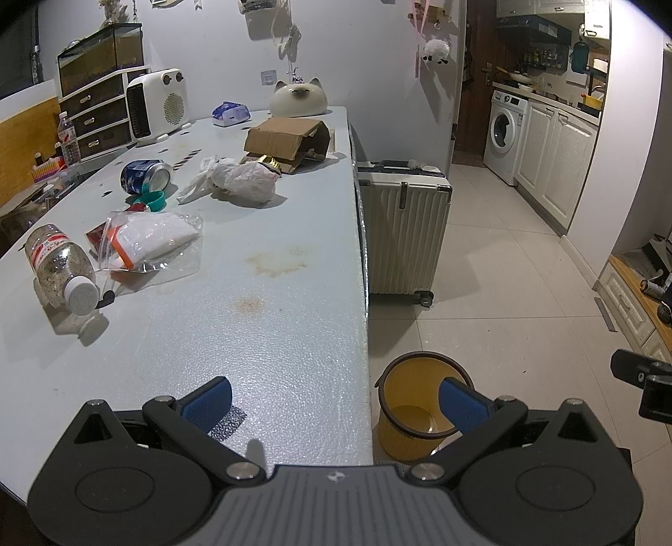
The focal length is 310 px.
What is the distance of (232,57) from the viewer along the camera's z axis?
2.622ft

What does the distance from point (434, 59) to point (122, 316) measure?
1117mm

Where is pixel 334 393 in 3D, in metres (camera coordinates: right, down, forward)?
(-0.001, 0.052, 0.185)

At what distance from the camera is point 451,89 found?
0.869 meters

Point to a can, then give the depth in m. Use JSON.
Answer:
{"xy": [145, 177], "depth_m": 0.375}

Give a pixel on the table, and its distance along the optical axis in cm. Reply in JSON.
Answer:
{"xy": [269, 336], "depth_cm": 21.8}

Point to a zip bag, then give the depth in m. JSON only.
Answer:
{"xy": [151, 244], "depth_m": 0.270}

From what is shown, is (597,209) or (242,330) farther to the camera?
(597,209)

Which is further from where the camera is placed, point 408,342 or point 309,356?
point 408,342

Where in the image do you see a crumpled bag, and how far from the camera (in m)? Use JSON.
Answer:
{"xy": [240, 179], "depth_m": 0.352}

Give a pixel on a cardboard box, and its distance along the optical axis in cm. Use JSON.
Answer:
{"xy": [286, 141], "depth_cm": 43.5}

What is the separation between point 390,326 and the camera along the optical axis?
121.8 centimetres

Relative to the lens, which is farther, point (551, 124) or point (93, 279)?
point (551, 124)

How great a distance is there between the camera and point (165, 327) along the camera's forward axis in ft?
0.737

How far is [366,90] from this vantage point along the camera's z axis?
902 mm

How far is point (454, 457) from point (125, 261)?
30.4 centimetres

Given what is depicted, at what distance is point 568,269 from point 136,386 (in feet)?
6.734

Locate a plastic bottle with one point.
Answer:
(61, 269)

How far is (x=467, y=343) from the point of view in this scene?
3.786 feet

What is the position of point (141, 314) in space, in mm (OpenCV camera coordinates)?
(-167, 6, 235)

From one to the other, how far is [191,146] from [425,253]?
2.818 feet

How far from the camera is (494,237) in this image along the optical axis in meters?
1.717

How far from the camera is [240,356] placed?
20.5cm
